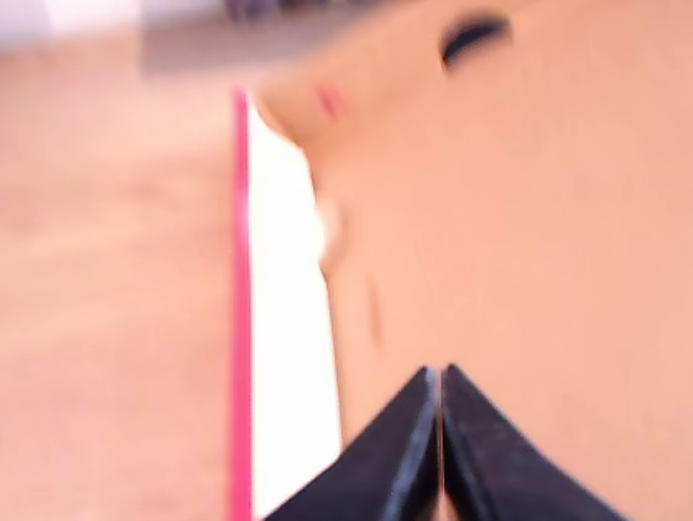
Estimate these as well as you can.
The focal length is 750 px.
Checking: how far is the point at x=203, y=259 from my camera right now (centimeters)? Approx. 35.7 cm
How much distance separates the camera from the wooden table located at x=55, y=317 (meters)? Approx. 0.337 m
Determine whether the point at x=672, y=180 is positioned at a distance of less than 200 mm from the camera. No
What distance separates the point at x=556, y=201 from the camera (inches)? Approx. 10.8 in
